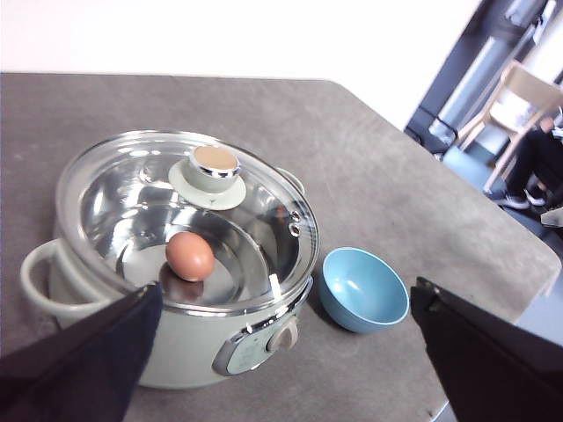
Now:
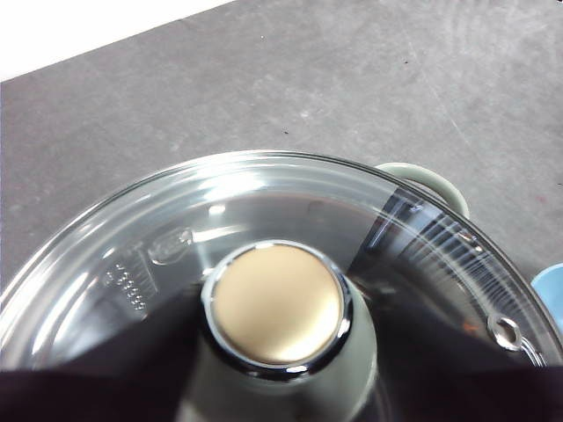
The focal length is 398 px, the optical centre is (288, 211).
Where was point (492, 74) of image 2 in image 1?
[359, 167]
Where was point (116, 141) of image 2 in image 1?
[110, 129]
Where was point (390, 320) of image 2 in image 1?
on the gripper
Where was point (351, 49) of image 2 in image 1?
[279, 128]
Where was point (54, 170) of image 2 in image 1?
[64, 133]
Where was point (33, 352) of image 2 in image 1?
[91, 175]
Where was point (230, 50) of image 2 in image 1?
[200, 103]
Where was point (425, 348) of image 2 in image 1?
on the gripper
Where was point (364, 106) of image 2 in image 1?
[277, 160]
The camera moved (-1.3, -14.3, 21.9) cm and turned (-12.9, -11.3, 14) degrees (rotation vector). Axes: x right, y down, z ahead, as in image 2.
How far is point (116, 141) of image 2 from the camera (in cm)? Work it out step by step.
Match in image 1: (110, 129)
Lens distortion: small
Without the rotation = (110, 129) rotated by (12.9, 11.3, -14) degrees = (165, 77)
Shift in y = 77 - 141 = -64 px
Pixels from centre = 77 - 211 = -134 px
Depth = (focal length * move down - pixels from centre * move ahead) / shift = (398 * (-14.3) - (-134) * 21.9) / (-64) = (-5691.4 - (-2934.6)) / (-64) = -2756.8 / (-64) = 43.1 cm
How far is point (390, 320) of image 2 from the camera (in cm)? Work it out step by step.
Match in image 1: it moves with the camera, so can't triangulate
Depth by eye ≈ 10.7 cm
